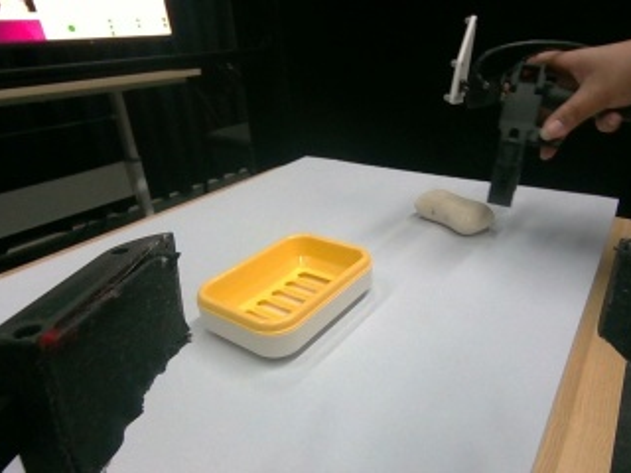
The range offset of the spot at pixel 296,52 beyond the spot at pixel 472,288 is 0.84 m.
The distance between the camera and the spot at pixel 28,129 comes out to 1.81 m.
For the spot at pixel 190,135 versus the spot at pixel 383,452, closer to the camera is the spot at pixel 383,452.
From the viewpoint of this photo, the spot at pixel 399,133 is 1.01 m away.
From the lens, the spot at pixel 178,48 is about 2.06 m away.
